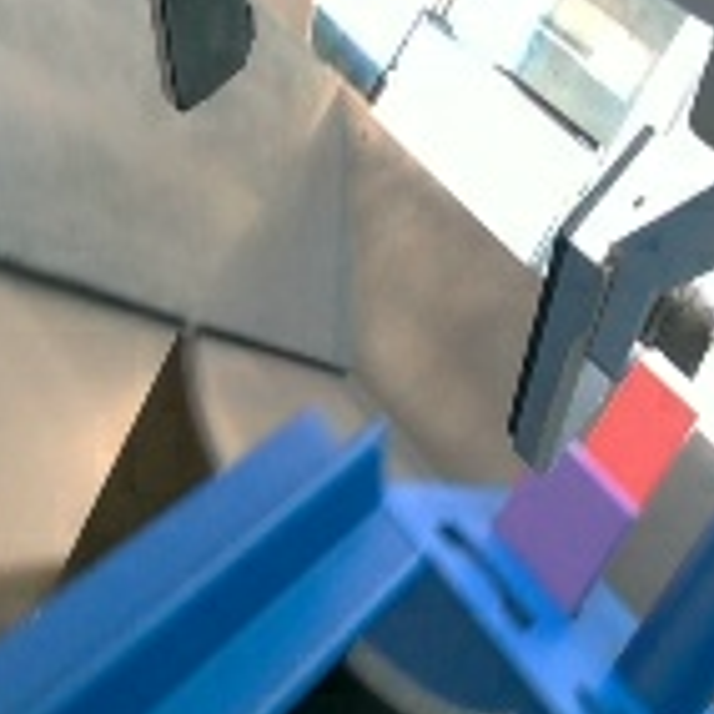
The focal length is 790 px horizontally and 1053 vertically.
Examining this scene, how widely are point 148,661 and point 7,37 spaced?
30.7 centimetres

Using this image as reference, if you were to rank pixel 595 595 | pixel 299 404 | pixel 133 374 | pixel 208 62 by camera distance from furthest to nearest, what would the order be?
1. pixel 299 404
2. pixel 595 595
3. pixel 133 374
4. pixel 208 62

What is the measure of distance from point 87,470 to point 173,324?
184 millimetres

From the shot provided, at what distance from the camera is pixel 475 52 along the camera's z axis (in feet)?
8.07

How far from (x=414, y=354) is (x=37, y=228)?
352mm

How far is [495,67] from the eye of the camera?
2430mm

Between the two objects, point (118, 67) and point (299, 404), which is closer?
point (118, 67)

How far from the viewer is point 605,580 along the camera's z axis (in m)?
0.58

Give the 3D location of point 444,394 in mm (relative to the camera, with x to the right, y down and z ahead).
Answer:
(71, 23, 647)

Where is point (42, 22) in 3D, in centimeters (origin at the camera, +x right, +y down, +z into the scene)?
(-16.1, -12.8, 39.5)

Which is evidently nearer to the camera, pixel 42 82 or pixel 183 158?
pixel 42 82

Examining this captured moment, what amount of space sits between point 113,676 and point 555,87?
2.66 meters

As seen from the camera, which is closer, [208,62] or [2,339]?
[208,62]

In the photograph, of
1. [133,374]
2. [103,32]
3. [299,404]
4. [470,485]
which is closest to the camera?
[133,374]

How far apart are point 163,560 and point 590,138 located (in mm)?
2318

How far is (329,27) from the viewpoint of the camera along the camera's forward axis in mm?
3065

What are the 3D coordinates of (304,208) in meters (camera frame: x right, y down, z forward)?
(-0.043, -0.089, 0.627)

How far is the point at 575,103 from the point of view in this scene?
256.8 centimetres

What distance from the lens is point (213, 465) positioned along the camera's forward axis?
0.710 feet

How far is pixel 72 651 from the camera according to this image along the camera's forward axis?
149 mm

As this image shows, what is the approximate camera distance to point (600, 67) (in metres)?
2.55

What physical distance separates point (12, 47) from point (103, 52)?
0.219ft

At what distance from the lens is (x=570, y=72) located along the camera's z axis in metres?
2.59
